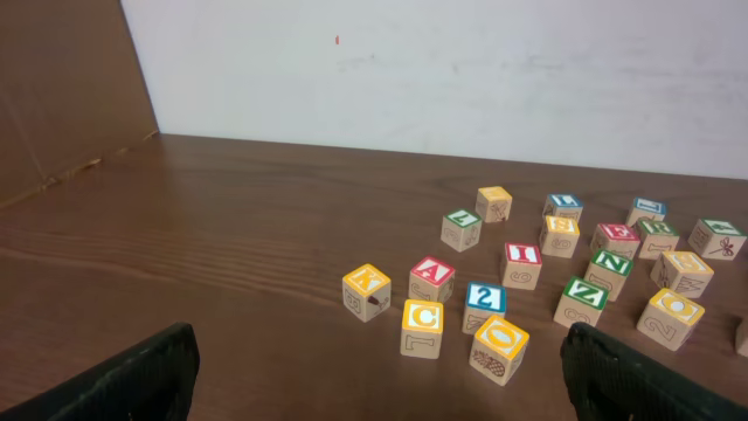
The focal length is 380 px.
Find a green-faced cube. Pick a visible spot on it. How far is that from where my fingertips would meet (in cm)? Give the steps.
Where the fingertips would meet: at (372, 345), depth: about 9.5 cm
Green-faced cube: at (718, 239), depth: about 37.7 cm
Ahead = object depth - fingertip depth = 37.7 - 9.5 = 28.2 cm
Right of the fingertips: about 34.3 cm
Down from the fingertips: about -0.5 cm
Distance = sqrt(ahead^2 + right^2 + down^2) = sqrt(28.2^2 + 34.3^2 + (-0.5)^2) = 44.4 cm
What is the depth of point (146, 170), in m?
0.566
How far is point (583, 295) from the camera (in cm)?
30.0
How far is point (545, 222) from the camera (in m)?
0.397
